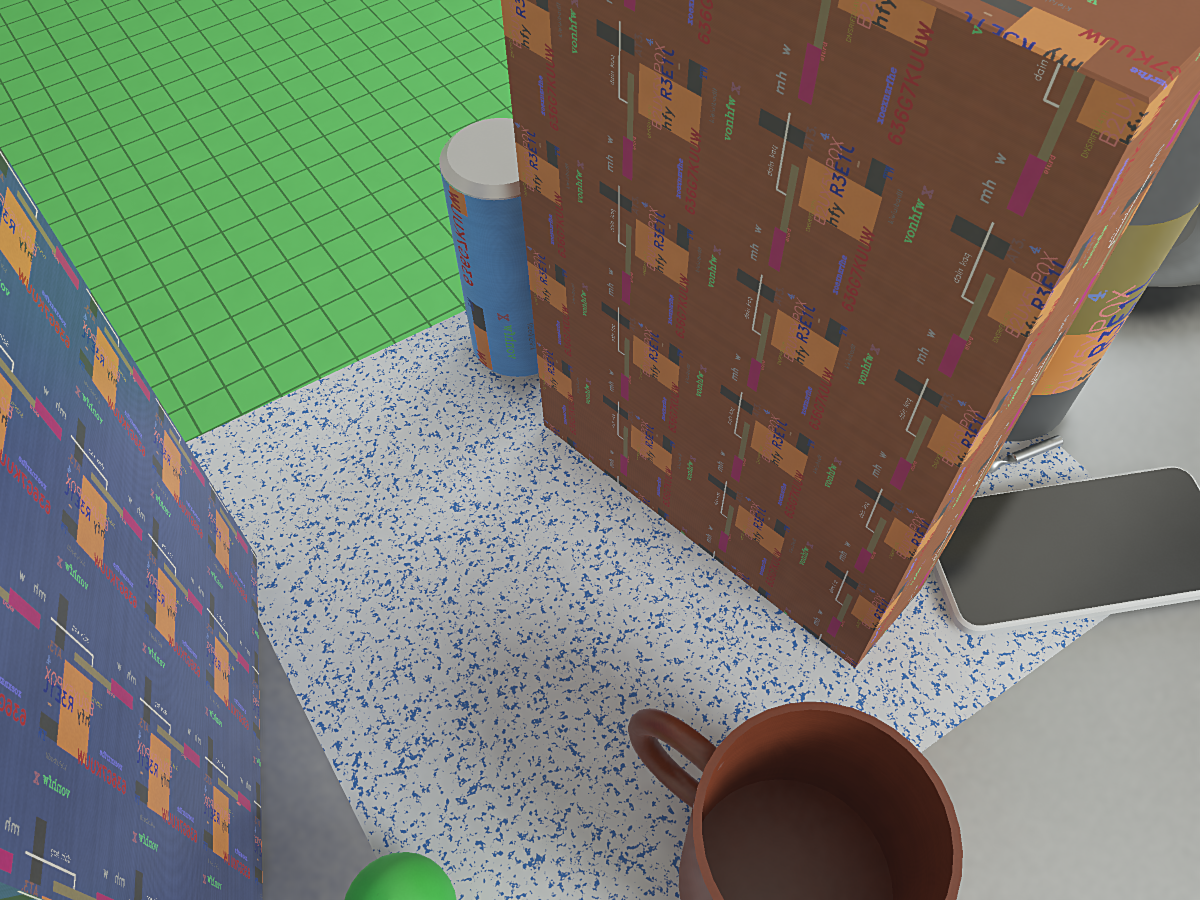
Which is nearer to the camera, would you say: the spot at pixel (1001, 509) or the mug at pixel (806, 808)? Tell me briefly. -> It looks like the mug at pixel (806, 808) is nearer.
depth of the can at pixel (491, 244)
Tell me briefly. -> Somewhere near 46 cm.
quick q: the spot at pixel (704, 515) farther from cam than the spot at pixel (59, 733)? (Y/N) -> Y
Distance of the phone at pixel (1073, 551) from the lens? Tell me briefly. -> I'd say 47 cm.
